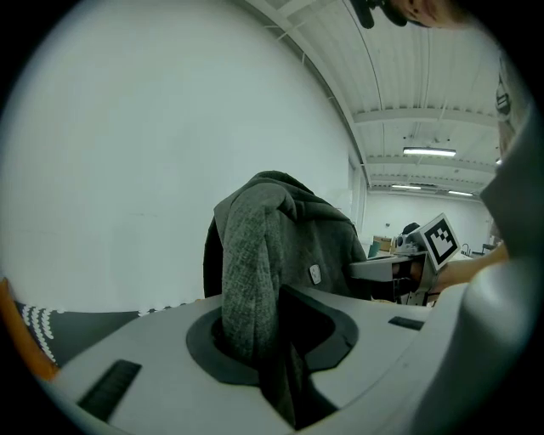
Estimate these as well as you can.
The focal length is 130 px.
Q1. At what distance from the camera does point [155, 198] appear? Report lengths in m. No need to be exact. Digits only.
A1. 0.35

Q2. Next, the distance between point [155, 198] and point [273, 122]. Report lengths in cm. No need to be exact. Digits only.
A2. 76

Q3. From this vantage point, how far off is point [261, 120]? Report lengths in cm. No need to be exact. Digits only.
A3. 62

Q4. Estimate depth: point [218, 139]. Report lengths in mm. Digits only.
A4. 485

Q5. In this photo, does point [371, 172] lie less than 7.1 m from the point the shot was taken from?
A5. yes

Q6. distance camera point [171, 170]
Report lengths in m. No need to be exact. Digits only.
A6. 0.38

